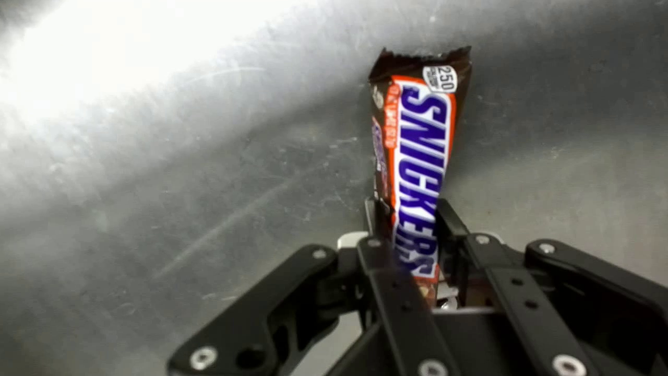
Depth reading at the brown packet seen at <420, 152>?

135 millimeters

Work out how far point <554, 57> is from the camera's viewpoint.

150 millimeters

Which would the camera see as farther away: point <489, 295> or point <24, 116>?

point <24, 116>

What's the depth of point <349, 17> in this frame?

147 millimeters

